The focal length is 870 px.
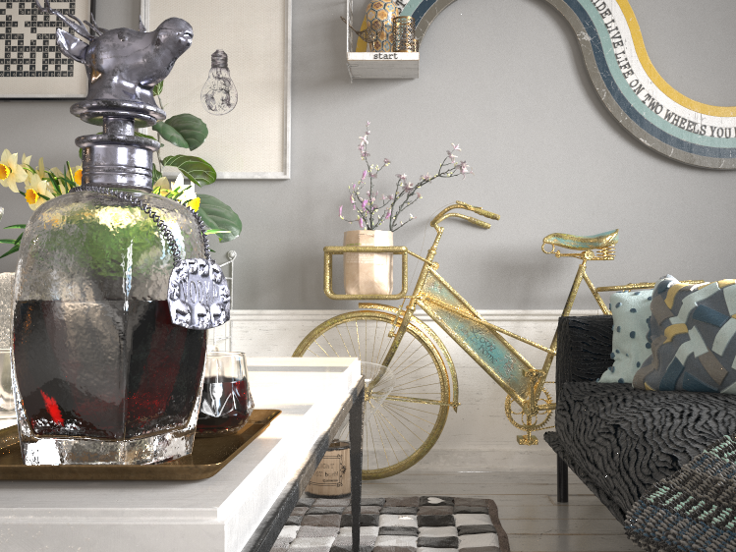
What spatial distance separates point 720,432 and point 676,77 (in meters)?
2.05

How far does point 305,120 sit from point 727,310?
1807 mm

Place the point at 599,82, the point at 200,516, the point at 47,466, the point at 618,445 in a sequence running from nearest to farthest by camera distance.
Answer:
the point at 200,516
the point at 47,466
the point at 618,445
the point at 599,82

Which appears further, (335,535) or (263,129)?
(263,129)

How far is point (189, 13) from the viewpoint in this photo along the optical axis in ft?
11.0

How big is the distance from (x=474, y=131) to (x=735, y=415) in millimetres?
1809

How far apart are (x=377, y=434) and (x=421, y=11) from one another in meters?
1.61

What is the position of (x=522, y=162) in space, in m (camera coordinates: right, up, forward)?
(0.59, 0.43, 3.28)

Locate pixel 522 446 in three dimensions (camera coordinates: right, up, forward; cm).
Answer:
(58, -64, 326)

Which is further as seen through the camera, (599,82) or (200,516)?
(599,82)

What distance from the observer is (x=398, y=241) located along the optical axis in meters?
3.30

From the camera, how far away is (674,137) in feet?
10.6

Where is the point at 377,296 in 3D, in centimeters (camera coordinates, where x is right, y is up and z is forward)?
(4, -7, 305)

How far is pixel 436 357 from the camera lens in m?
3.07

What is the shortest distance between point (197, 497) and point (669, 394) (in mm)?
1709

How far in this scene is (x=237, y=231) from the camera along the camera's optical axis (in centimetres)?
307

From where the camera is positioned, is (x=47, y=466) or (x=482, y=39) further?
(x=482, y=39)

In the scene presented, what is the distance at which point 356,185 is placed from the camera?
3.32 m

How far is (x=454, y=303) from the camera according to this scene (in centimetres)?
309

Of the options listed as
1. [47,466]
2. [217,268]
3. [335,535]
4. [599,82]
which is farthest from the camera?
[599,82]

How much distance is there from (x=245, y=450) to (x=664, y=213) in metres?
2.75

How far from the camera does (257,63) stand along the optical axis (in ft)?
10.9

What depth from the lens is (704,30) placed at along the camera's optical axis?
3.26m
